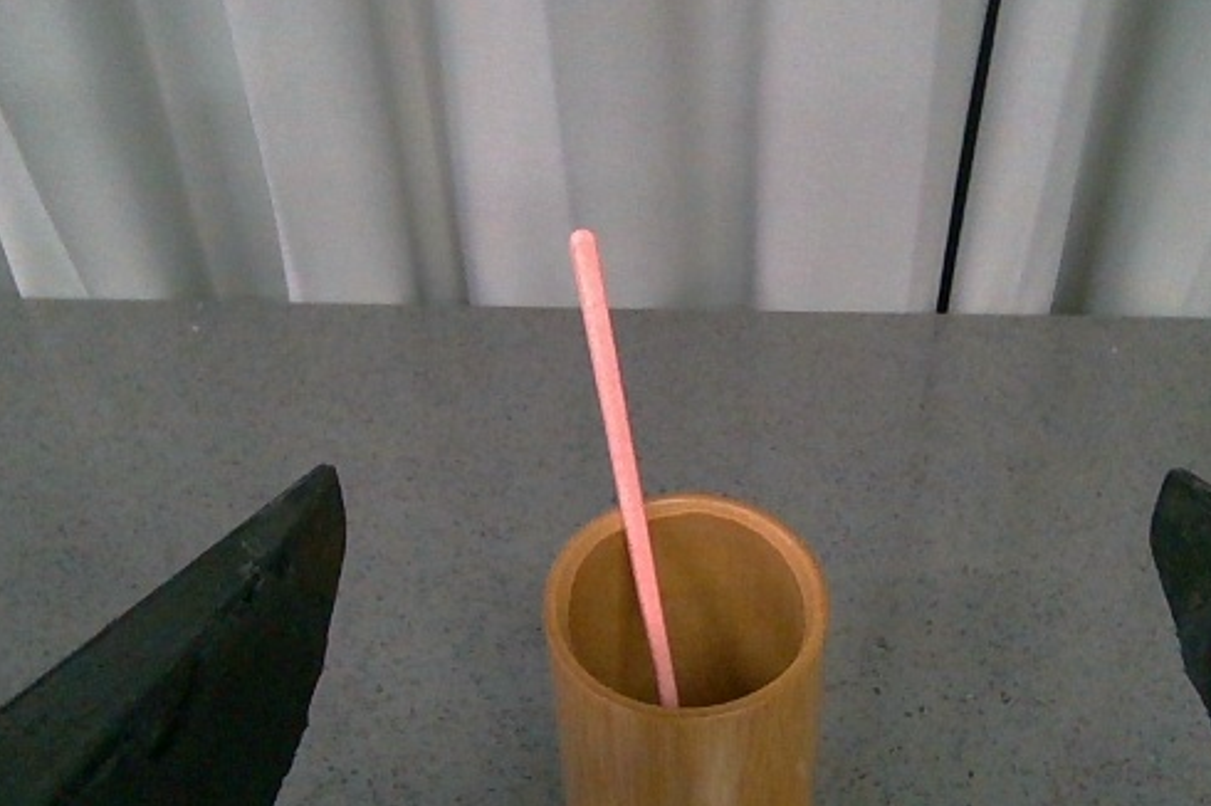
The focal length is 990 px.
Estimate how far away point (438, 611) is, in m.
0.444
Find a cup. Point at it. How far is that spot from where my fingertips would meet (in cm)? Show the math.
Where the fingertips would meet: at (725, 496), depth ≈ 10.0 cm
Cup: at (710, 775), depth ≈ 26.1 cm
Ahead = object depth - fingertip depth = 26.1 - 10.0 = 16.1 cm
Right of the fingertips ≈ 0.9 cm
Down from the fingertips ≈ 11.1 cm
Total distance = √(ahead² + right² + down²) = √(16.1² + 0.9² + 11.1²) = 19.6 cm
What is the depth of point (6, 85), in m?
0.584
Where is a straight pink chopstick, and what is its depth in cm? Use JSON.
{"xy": [584, 248], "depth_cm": 30.1}
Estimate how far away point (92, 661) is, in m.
0.071
